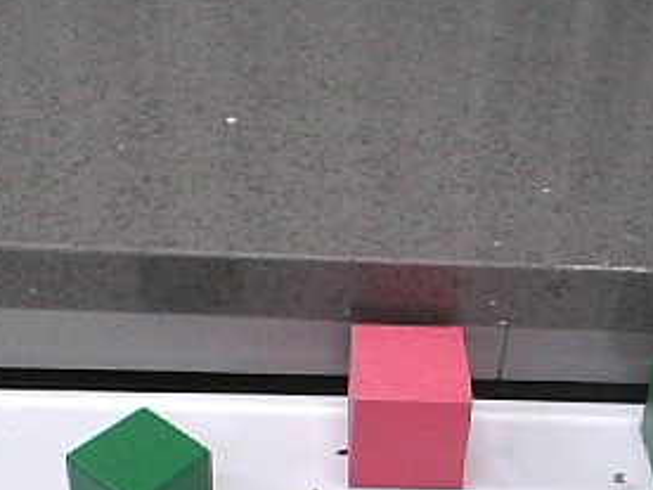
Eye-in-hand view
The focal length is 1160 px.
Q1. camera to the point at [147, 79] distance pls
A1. 76.9 centimetres, roughly.

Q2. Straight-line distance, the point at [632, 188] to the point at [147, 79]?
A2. My estimate is 32.1 centimetres.

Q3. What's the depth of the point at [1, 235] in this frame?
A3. Maybe 61.0 centimetres.

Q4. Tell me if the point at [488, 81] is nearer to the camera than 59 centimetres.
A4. No.

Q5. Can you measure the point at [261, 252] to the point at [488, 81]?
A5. approx 25.9 centimetres

